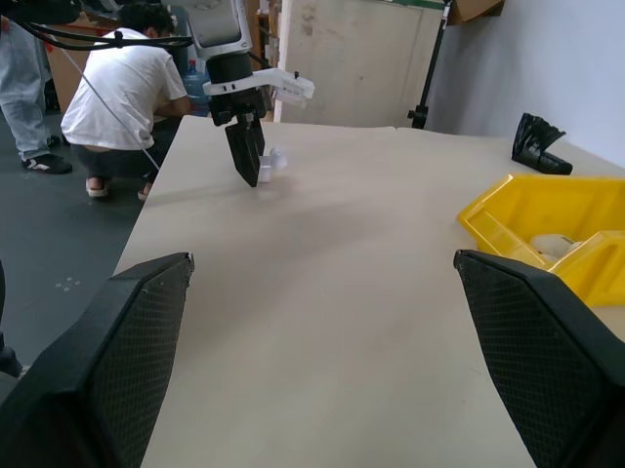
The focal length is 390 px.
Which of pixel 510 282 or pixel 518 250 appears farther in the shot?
pixel 518 250

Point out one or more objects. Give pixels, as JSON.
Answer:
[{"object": "person", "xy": [127, 89]}]

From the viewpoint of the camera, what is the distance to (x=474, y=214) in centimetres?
38.7

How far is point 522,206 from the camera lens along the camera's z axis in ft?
1.30

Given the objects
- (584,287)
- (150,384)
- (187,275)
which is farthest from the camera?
(584,287)

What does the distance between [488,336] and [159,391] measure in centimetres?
7.3

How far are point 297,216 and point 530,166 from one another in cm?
46.2

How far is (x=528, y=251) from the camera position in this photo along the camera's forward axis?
0.32 meters

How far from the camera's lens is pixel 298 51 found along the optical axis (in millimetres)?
1267

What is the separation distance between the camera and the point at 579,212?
0.41 meters

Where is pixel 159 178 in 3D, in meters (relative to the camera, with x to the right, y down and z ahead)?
(-0.182, -0.067, 0.471)

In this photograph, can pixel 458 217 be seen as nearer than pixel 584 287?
No

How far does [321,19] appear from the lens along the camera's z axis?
122.7cm

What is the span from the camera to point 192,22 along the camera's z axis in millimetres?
357

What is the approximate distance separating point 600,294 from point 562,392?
1.025ft

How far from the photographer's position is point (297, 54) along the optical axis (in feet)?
4.17

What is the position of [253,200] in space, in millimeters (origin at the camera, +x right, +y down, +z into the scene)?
(-62, -38, 440)

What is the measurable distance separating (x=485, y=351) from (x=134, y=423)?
0.248ft
